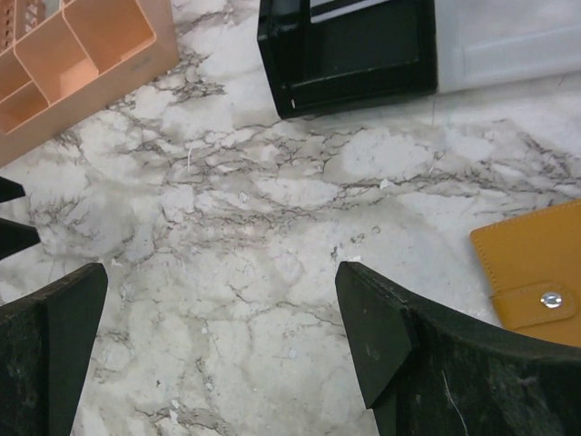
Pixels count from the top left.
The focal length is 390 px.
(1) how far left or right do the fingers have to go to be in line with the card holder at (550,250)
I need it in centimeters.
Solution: 19.2 cm to the right
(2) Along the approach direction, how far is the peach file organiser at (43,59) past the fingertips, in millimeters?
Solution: about 368 mm
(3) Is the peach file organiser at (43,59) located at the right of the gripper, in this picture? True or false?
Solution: false
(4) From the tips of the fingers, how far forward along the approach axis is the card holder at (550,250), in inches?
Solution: about 2.0 in
